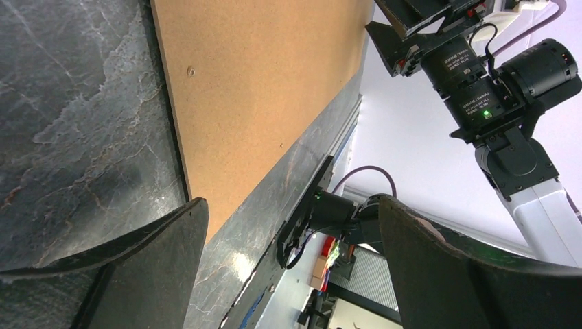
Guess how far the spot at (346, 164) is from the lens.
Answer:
72.4 cm.
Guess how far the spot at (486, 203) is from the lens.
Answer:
67.2 cm.
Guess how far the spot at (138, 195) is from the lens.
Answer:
13.5 cm.
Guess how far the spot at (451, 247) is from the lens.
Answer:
8.2 cm.
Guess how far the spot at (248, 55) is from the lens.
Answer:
17.5 cm.
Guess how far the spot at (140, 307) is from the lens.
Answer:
8.3 cm.
